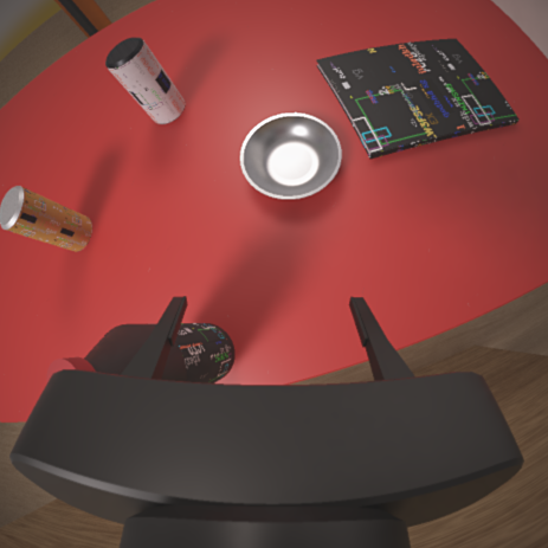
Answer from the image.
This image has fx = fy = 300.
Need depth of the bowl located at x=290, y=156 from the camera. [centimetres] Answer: 33.2 cm.
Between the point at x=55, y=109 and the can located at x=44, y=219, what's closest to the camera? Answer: The can located at x=44, y=219.
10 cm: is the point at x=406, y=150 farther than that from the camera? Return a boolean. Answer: True
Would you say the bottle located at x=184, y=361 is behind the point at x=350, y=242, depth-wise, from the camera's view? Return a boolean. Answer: False
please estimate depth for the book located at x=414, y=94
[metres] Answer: 0.312 m.
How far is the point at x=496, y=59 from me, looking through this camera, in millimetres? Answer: 312 mm.
